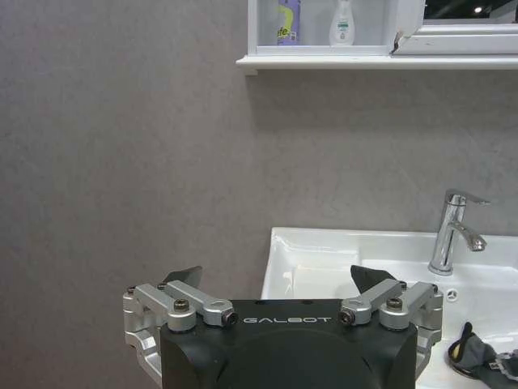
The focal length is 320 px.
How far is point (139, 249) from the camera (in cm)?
87.4
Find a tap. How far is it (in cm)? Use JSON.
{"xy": [456, 198], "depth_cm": 66.3}
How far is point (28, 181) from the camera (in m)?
0.852
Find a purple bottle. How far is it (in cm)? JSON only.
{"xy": [283, 36], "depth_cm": 63.2}
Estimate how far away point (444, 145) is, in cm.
73.2
